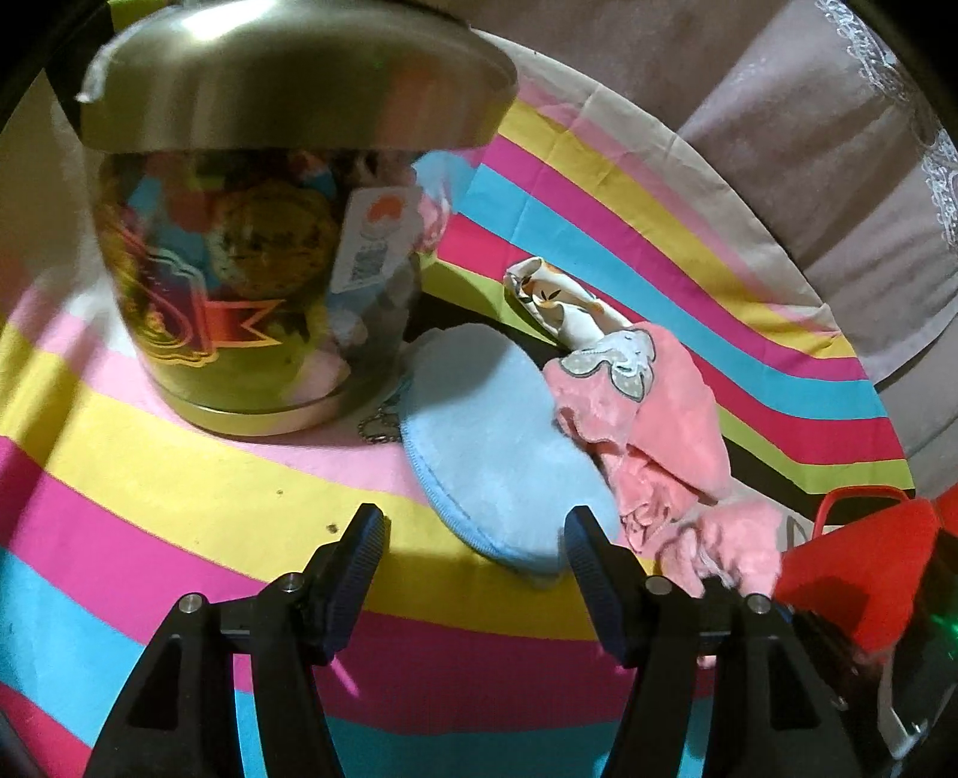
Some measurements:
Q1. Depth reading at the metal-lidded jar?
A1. ~48 millimetres

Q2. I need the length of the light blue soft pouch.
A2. ~115 millimetres

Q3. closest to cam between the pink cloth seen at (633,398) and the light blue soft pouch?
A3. The light blue soft pouch

